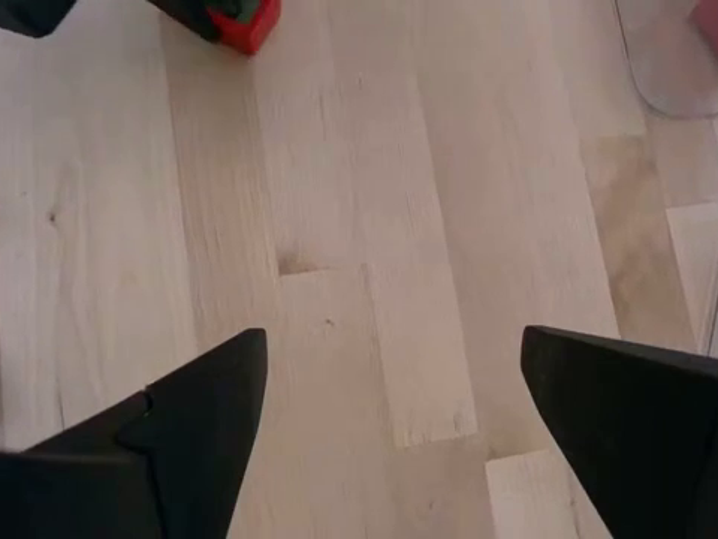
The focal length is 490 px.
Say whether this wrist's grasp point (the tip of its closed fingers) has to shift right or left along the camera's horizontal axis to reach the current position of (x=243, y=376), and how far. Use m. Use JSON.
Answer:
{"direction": "left", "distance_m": 0.031}

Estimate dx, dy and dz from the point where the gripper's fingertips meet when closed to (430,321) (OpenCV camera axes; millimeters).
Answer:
(29, 10, 158)

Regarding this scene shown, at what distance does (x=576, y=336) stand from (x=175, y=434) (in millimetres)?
71

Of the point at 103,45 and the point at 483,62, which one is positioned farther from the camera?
the point at 483,62

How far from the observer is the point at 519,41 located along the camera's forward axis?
29.7 centimetres

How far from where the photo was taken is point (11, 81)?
255 mm

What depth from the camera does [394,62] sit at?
285 mm

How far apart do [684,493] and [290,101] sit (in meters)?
0.257

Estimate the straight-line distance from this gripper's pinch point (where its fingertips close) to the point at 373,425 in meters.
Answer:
0.161

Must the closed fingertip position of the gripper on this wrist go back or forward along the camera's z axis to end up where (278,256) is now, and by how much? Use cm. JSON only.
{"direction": "forward", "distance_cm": 15.2}

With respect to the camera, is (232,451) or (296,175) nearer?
(232,451)

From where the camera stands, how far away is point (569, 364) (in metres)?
0.088

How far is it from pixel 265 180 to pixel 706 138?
0.277 metres

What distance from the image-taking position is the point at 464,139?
0.933ft

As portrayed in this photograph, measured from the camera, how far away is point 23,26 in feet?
0.572

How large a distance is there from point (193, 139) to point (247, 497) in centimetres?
19.0

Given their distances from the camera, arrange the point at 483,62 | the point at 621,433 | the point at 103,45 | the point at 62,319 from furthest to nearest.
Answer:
the point at 483,62, the point at 103,45, the point at 62,319, the point at 621,433

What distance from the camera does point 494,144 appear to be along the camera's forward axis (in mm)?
286

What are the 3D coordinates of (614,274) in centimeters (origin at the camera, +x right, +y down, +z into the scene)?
(15.0, 0.3, 28.5)

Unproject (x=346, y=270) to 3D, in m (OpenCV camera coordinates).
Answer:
(-0.007, 0.000, 0.265)

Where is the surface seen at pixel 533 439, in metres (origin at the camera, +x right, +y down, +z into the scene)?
(0.096, 0.093, 0.266)

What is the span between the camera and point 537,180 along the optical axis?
0.287 metres

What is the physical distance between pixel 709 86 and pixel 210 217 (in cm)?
32.2

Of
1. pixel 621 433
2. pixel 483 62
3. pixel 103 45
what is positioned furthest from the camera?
pixel 483 62

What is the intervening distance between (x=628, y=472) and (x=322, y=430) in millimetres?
196

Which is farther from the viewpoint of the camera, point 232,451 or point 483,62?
point 483,62

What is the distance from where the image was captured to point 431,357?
10.44 inches
